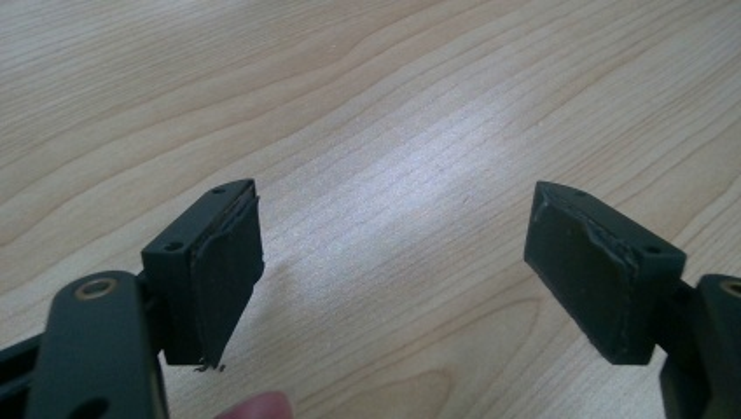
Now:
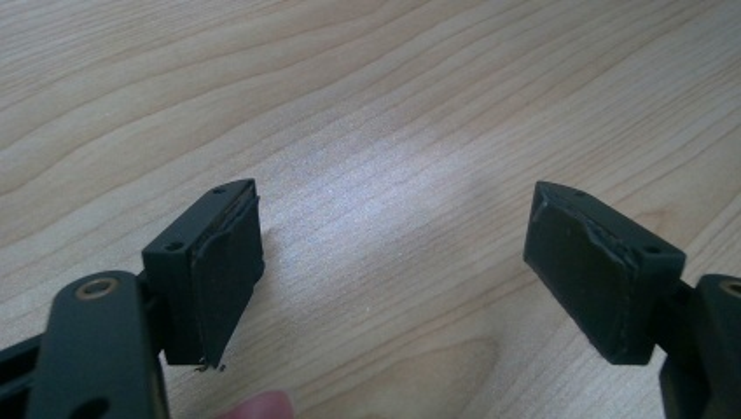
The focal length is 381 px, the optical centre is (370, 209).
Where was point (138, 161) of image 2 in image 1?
[120, 212]
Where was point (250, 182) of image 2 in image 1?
on the gripper
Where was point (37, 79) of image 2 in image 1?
[30, 139]
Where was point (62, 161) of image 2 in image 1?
[51, 215]
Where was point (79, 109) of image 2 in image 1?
[67, 165]
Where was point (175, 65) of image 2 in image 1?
[155, 120]
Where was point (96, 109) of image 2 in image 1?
[83, 164]
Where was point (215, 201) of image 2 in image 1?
on the gripper
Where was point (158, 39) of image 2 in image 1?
[140, 96]
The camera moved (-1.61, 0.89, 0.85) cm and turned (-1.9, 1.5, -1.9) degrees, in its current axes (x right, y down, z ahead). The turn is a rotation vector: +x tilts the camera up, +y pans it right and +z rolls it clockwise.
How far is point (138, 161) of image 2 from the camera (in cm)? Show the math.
In image 1: (120, 212)
Lens distortion: small
Without the rotation = (120, 212) rotated by (1.9, -1.5, 1.9) degrees = (106, 191)
Shift in x = 106 − 138 = -32 px
Pixels from centre = 106 − 370 = -264 px
Depth = (focal length × move right − pixels from centre × move ahead) / shift = (381 × (-1.61) − (-264) × 0.85) / (-32) = (-613.41 − (-224.4)) / (-32) = -389.01 / (-32) = 12.2 cm
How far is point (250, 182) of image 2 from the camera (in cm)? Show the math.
In image 1: it moves with the camera, so can't triangulate
Depth ≈ 9.2 cm
